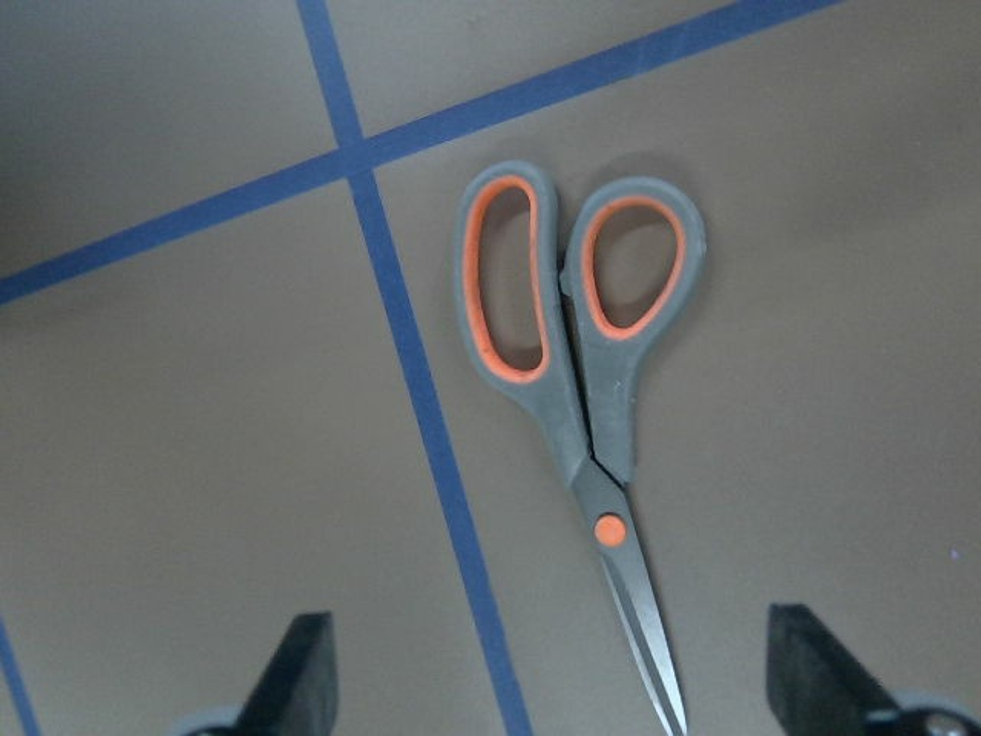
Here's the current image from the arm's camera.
The gripper is, relative to the scissors in this image, on the left.
The vertical direction in the image that takes the gripper toward the handle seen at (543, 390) is up.
